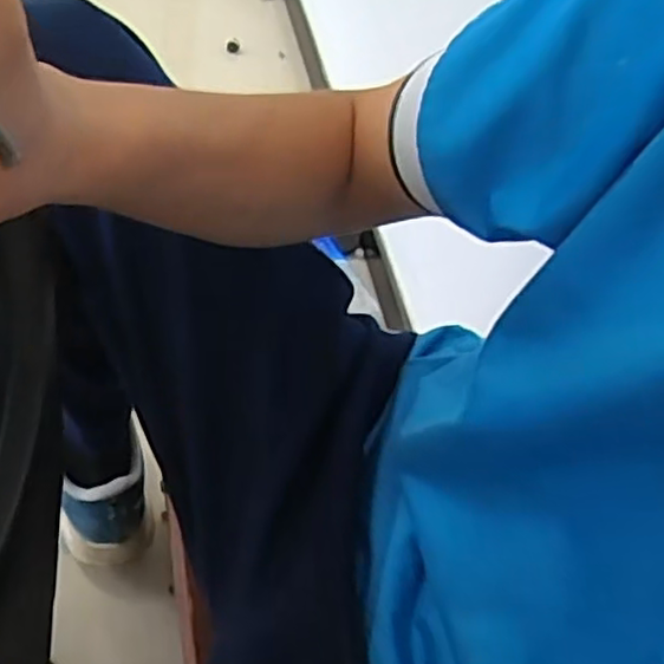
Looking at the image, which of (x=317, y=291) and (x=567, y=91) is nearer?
(x=567, y=91)

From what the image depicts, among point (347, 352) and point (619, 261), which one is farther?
point (347, 352)

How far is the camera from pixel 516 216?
32.4 centimetres

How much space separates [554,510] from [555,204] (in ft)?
0.39

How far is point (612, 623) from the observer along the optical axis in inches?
12.46

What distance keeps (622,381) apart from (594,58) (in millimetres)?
112

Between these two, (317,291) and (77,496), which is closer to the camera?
(317,291)

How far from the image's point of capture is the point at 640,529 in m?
0.30

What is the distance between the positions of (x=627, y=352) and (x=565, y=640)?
125 mm

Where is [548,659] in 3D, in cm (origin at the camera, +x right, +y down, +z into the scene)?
(7.8, 12.5, 34.0)

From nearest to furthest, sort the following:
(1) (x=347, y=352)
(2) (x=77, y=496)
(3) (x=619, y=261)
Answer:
1. (3) (x=619, y=261)
2. (1) (x=347, y=352)
3. (2) (x=77, y=496)

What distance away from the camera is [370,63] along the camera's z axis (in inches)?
47.90

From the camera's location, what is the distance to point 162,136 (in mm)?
271

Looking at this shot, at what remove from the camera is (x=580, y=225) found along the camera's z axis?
0.989ft

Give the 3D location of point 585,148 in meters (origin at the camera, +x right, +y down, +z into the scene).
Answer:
(0.086, -0.068, 0.300)

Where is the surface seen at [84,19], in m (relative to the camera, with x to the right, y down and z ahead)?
(-0.158, -0.200, 0.457)

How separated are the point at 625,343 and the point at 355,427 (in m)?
0.24

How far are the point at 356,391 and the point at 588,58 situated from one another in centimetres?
26.5

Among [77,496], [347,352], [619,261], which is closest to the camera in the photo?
[619,261]

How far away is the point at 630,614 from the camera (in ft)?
1.02

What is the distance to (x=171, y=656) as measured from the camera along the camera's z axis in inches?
29.47

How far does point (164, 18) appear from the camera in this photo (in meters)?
1.25
